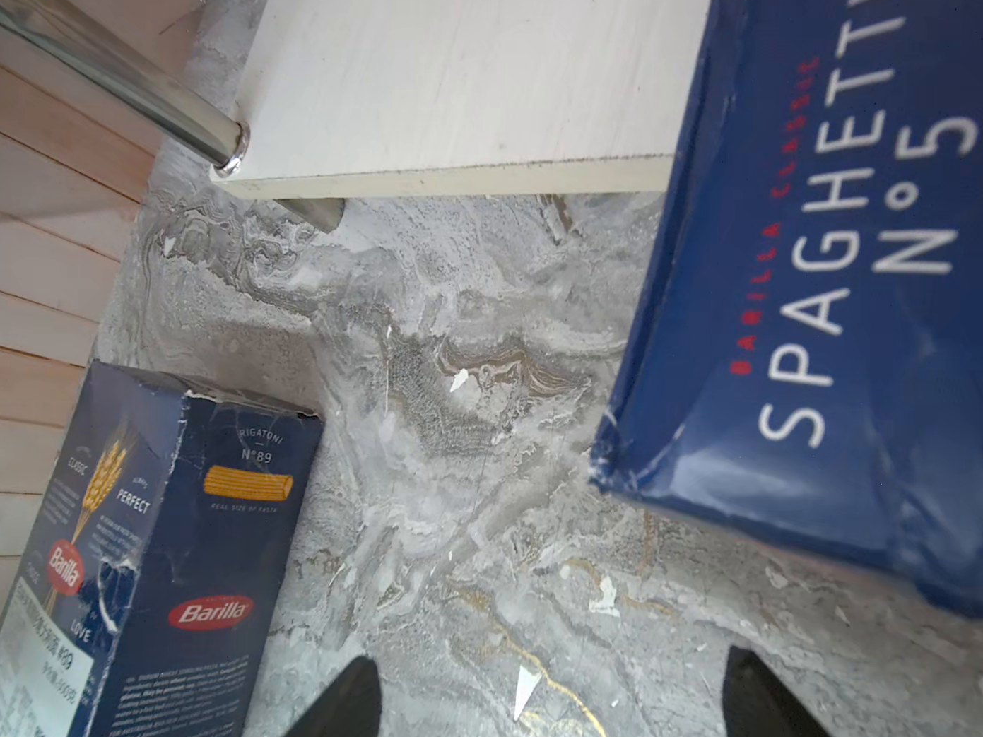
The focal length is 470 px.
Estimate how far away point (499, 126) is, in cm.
16.6
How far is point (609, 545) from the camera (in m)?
0.186
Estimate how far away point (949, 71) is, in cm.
6.9
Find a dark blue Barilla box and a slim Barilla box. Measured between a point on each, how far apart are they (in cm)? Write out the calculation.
Dark blue Barilla box: pixel (866, 403), depth ≈ 6.6 cm
Slim Barilla box: pixel (116, 688), depth ≈ 21.0 cm
Difference across the image ≈ 26.2 cm
Depth difference = 21.0 - 6.6 = 14.4 cm
Straight-line distance = √(difference across the image² + depth difference²) = √(26.2² + 14.4²) = 29.9 cm
